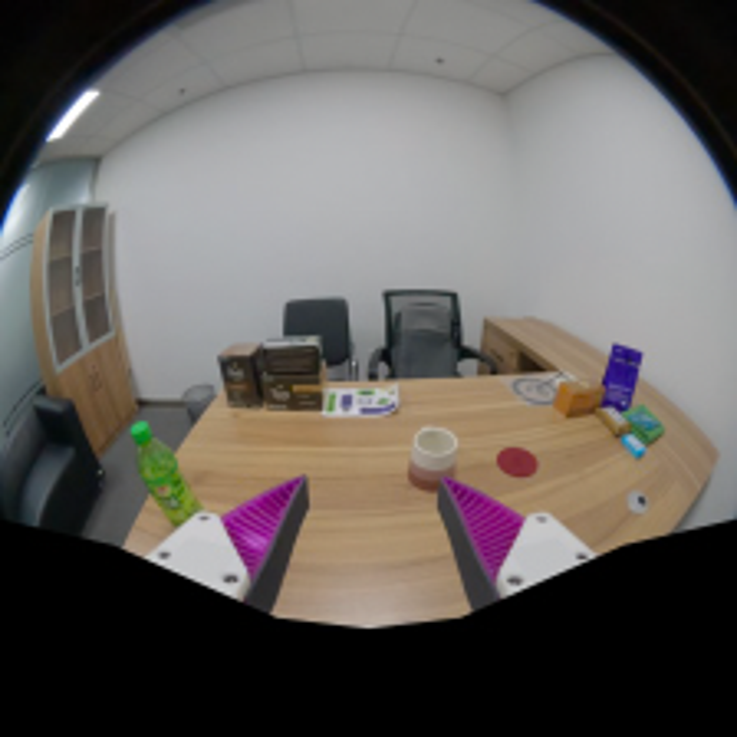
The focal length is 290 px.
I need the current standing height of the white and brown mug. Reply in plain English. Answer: In this pose, the height of the white and brown mug is 0.078 m.
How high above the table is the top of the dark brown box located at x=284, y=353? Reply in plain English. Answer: The top of the dark brown box located at x=284, y=353 is 0.170 m above the table.
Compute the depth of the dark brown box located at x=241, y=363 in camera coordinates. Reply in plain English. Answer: Seen from the camera, the dark brown box located at x=241, y=363 lies at a depth of 0.647 m.
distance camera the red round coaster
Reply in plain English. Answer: The camera sees the red round coaster at a depth of 0.487 m.
